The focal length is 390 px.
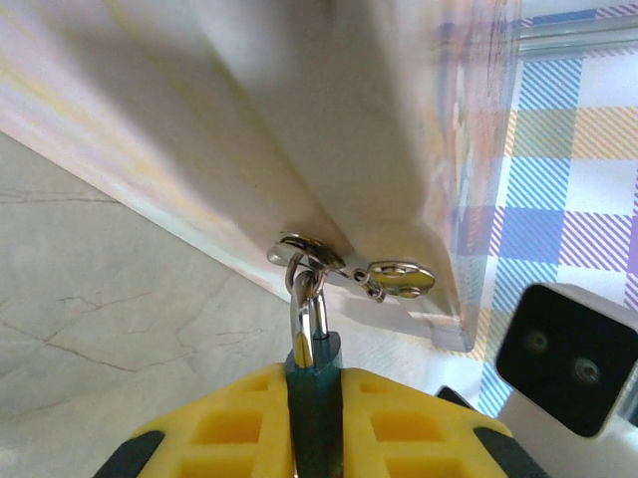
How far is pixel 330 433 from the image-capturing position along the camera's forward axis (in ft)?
0.266

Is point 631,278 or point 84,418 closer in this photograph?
point 84,418

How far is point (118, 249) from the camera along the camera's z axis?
0.349 feet

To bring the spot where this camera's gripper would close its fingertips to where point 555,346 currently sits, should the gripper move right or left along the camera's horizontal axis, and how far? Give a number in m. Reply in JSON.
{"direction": "right", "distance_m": 0.088}

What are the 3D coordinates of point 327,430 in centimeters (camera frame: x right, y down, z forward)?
(0.3, 3.9, 8.0)

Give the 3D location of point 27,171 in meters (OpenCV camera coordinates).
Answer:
(-0.062, -0.015, 0.084)

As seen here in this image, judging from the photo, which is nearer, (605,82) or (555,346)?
(555,346)

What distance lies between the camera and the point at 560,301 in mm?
141

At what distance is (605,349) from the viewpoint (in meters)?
0.129

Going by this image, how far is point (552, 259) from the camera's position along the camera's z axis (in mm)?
622

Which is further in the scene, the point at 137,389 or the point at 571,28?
the point at 571,28

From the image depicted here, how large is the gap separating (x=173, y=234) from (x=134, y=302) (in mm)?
24

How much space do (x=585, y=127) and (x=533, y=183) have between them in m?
0.119

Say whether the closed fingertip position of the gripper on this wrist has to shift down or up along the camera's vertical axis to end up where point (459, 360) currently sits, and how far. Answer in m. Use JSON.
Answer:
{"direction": "down", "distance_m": 0.168}

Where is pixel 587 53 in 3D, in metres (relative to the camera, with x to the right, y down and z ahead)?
(0.460, -0.314, 0.649)

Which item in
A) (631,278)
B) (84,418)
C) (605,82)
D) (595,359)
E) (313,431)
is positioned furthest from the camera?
(605,82)

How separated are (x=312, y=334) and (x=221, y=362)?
79mm

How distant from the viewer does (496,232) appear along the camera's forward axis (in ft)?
2.180

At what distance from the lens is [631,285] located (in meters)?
0.574

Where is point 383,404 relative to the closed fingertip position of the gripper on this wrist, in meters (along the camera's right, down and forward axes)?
(0.012, -0.005, -0.022)

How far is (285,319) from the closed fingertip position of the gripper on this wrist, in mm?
102

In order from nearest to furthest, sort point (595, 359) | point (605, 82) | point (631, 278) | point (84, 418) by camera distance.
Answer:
point (84, 418)
point (595, 359)
point (631, 278)
point (605, 82)

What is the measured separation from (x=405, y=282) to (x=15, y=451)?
97 mm

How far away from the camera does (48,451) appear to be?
0.096 meters

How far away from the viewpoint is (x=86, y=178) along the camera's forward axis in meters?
0.094

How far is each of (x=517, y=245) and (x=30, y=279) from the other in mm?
691
